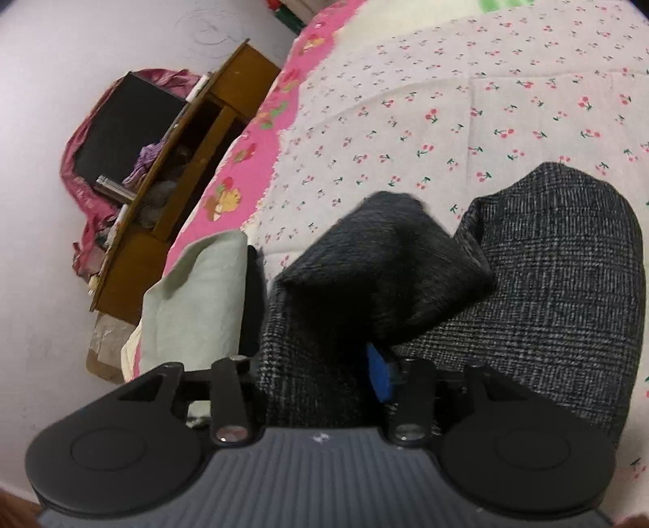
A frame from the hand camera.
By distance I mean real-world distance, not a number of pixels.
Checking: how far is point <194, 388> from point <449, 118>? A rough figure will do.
I'd say 0.29 m.
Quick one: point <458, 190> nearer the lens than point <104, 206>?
Yes
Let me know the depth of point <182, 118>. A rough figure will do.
The camera is 1.09 m from point <182, 118>.
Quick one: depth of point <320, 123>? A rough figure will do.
0.38 m.
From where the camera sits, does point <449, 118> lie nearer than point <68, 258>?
Yes
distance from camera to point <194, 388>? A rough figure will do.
Approximately 0.08 m.
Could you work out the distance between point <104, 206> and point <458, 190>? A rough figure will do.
About 1.47 m, straight-line.
